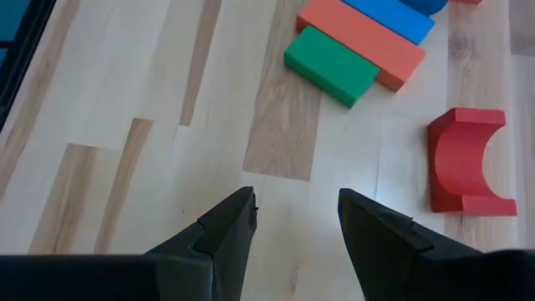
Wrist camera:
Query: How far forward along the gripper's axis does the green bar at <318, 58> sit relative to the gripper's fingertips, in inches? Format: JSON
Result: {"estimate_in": 4}
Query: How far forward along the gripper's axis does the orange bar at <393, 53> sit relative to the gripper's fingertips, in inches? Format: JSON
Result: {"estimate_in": 4}
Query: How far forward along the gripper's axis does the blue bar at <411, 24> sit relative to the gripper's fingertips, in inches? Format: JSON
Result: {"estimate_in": 4}
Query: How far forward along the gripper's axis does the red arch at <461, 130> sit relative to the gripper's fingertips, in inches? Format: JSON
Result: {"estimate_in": 2}
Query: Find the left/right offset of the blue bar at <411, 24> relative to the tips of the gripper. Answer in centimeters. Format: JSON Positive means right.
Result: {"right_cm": 9}
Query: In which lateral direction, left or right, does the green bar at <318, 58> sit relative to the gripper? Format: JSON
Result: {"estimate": "right"}
